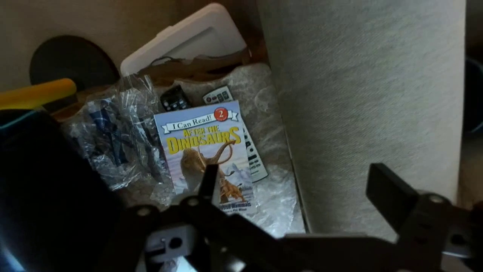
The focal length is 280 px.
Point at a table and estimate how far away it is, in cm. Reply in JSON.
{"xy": [273, 147], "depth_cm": 54.5}
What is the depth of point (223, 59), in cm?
63.5
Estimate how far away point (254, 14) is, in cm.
95.4
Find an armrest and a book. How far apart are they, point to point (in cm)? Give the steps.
Armrest: at (362, 94), depth ≈ 35.5 cm
Book: at (206, 151), depth ≈ 52.0 cm
Offset across the image ≈ 23.7 cm
Depth offset = 52.0 - 35.5 = 16.5 cm
Straight-line distance = √(offset across the image² + depth offset²) = √(23.7² + 16.5²) = 28.9 cm
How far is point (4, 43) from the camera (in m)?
1.06
